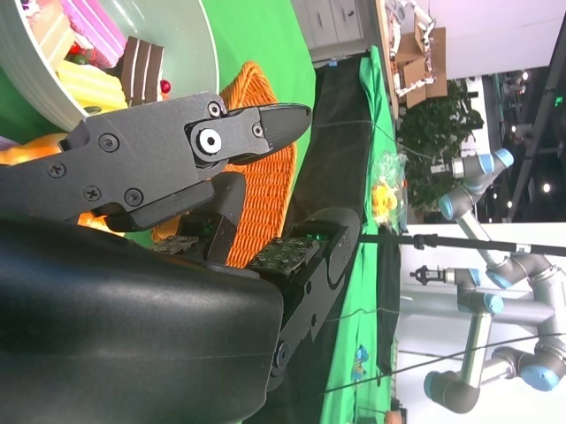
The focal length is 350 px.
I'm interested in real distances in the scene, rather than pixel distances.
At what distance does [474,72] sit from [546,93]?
3.06m

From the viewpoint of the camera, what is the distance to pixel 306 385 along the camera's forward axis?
838 millimetres

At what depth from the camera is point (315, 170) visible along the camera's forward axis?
1.15m

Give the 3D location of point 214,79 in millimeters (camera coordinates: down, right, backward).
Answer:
(-135, -74, -350)

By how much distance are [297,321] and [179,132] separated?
0.06 meters

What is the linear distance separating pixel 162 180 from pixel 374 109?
1.23m

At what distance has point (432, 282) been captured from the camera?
4.808 ft

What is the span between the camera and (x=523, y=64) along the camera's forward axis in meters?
2.36

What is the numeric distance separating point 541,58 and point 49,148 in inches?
117.79

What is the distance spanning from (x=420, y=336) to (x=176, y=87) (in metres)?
1.85

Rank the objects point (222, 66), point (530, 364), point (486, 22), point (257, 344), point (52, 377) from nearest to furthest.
1. point (52, 377)
2. point (257, 344)
3. point (222, 66)
4. point (530, 364)
5. point (486, 22)

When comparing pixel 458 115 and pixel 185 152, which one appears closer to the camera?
pixel 185 152

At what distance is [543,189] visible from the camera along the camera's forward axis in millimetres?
4773

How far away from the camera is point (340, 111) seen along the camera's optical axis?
1225mm

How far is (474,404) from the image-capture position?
122.2 centimetres

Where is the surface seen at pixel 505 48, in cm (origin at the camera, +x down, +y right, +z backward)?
(-109.1, 145.6, -227.0)

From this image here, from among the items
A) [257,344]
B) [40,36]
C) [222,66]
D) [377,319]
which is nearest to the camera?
[257,344]

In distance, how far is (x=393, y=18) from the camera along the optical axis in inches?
77.71

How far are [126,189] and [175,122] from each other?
0.02 meters

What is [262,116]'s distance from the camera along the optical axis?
10.3cm

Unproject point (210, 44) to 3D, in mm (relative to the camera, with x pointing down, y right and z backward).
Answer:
(-174, -80, -356)

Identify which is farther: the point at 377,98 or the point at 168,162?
the point at 377,98
